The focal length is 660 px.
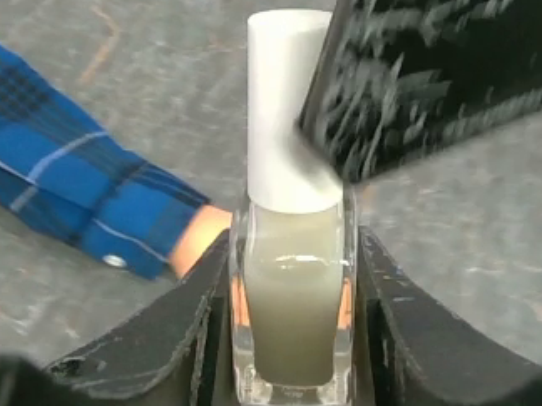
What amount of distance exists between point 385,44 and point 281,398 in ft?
0.208

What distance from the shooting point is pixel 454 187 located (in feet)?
1.857

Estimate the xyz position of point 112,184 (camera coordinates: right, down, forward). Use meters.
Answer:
(-0.106, -0.013, 0.449)

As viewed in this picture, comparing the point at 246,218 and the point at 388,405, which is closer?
the point at 388,405

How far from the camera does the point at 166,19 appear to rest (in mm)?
648

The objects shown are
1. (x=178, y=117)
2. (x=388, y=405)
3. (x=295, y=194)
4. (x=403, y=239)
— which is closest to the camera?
(x=388, y=405)

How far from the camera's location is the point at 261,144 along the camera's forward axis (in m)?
0.102

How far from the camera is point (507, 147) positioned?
1.988ft

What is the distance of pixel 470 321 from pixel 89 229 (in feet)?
0.925

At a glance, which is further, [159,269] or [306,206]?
[159,269]

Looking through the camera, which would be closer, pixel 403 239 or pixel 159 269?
pixel 159 269

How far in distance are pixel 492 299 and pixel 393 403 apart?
45.5cm

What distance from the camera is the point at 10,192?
45.2 cm

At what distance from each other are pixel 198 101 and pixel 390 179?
18.4 centimetres

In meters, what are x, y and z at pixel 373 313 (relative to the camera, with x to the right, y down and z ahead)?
(0.016, 0.017, 0.101)

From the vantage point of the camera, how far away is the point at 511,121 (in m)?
0.085

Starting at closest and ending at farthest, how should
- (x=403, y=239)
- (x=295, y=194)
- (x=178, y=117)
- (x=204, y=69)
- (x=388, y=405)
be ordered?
1. (x=388, y=405)
2. (x=295, y=194)
3. (x=403, y=239)
4. (x=178, y=117)
5. (x=204, y=69)

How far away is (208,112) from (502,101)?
50.6 cm

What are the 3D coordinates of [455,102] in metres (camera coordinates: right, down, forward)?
(0.025, -0.013, 0.085)

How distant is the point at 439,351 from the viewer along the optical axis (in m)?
0.083

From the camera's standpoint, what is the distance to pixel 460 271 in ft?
1.682

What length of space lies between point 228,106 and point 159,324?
0.504 meters

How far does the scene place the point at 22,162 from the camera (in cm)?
44.4
